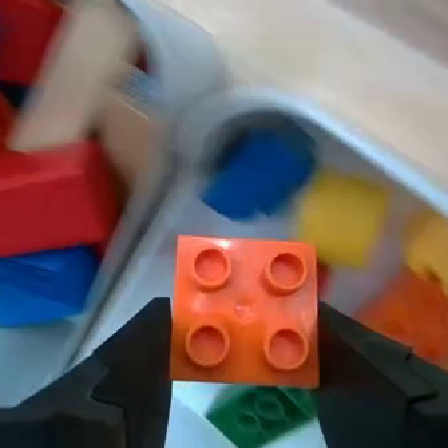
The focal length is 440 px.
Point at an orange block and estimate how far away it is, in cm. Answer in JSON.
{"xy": [246, 310], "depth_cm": 9.1}
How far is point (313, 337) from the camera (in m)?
0.09
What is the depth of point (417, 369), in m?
0.07
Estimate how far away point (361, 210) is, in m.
0.16
